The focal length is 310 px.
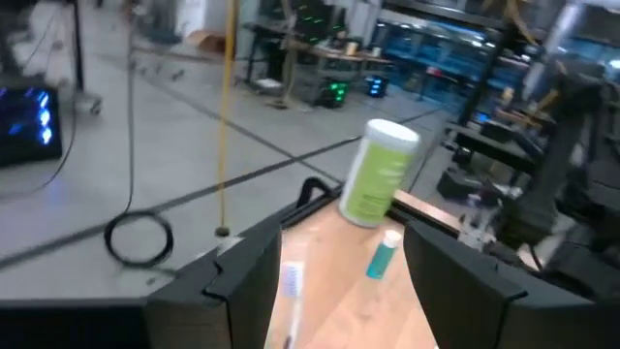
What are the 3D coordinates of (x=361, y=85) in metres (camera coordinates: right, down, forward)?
(0.927, -1.721, 5.897)

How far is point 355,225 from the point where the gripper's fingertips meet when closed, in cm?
57.3

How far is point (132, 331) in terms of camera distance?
36 millimetres

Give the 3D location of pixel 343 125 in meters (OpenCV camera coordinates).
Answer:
(0.427, -0.717, 4.350)

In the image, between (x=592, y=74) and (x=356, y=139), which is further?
(x=356, y=139)

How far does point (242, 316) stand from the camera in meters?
0.068

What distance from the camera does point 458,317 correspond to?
0.073 meters

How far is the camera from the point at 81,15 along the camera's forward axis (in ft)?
8.376

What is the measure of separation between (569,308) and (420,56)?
6087 millimetres

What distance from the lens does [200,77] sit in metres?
4.625

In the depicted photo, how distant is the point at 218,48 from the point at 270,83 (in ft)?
5.942

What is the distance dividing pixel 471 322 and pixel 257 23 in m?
4.838

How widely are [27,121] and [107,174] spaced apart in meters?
0.502

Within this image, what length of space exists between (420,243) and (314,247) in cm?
49.2

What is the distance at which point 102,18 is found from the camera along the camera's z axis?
4308 millimetres

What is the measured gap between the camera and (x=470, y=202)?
3040 millimetres

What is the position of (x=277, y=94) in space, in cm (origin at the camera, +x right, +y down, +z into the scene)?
(-51.1, -121.1, 459.2)

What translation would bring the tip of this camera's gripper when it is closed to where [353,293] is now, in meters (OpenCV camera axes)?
(0.054, 0.165, 0.388)

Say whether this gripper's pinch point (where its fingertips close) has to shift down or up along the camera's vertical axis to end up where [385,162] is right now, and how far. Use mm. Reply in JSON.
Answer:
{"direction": "up", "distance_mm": 48}

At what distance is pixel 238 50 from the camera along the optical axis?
5078mm

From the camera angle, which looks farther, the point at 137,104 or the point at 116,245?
the point at 137,104

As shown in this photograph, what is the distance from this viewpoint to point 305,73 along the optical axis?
16.262 ft

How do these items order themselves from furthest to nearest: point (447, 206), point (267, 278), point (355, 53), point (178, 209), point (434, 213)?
1. point (355, 53)
2. point (447, 206)
3. point (178, 209)
4. point (434, 213)
5. point (267, 278)

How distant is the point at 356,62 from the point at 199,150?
3.692m

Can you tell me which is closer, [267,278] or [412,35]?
[267,278]

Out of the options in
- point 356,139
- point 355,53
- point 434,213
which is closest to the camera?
point 434,213

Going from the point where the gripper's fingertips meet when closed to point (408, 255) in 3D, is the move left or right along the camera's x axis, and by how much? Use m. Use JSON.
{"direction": "right", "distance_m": 0.021}
